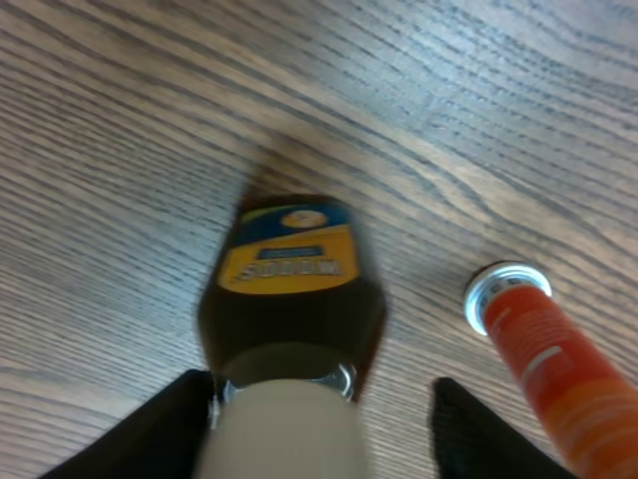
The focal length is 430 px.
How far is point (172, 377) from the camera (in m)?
0.19
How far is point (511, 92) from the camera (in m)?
0.14
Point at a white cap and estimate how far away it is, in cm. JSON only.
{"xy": [286, 434], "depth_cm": 6.5}
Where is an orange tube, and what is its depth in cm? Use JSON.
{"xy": [617, 443], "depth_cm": 10.3}
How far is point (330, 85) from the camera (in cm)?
14.3
